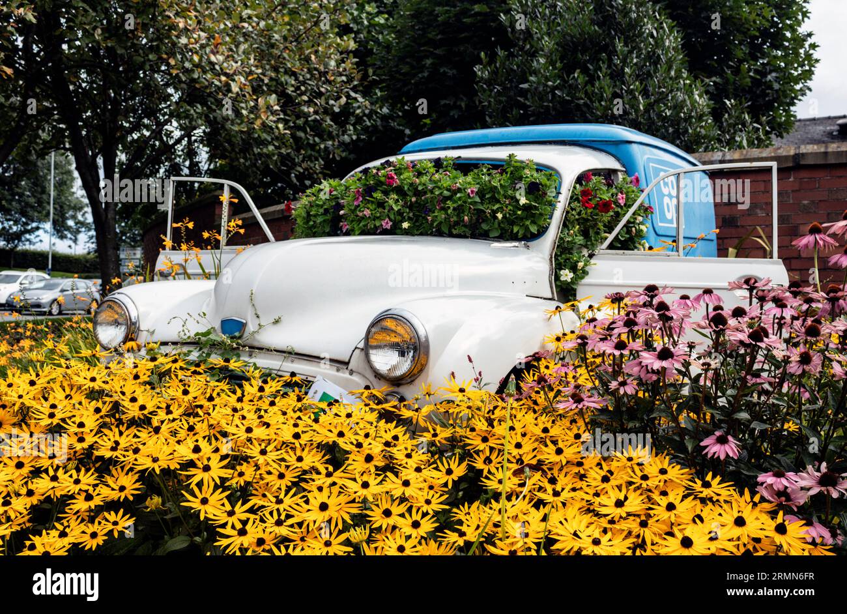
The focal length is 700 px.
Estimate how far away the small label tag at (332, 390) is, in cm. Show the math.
Opposite edges: (315, 378), (359, 402)
Physical size ≈ 19.8 cm
Apparent size = √((359 − 315)² + (402 − 378)²) = 50 px
Depth = focal length × physical size / apparent size = 700 × 19.8 / 50 = 277.2 cm
